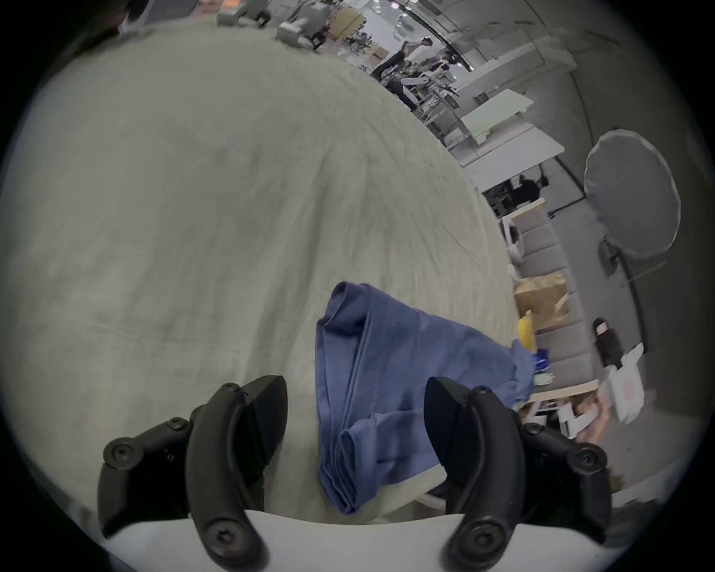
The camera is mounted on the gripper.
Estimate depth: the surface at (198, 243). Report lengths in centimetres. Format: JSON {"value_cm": 8.7}
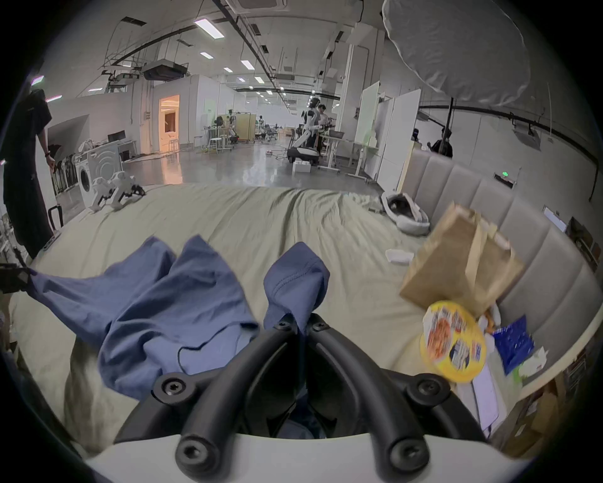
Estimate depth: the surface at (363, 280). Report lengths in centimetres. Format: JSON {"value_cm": 41.8}
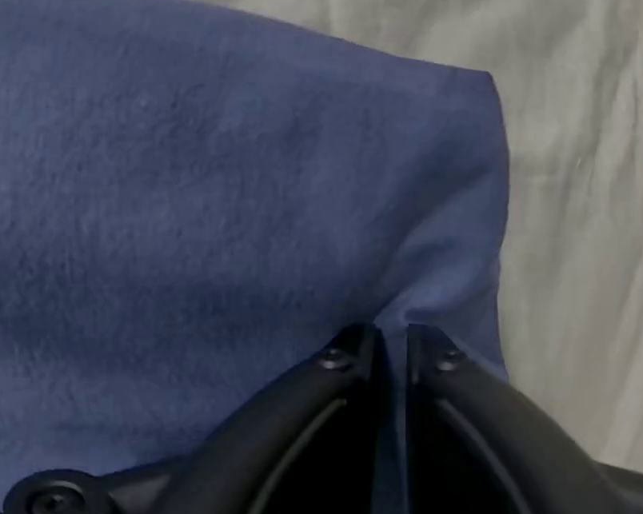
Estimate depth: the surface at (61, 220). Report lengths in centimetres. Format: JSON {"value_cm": 10.0}
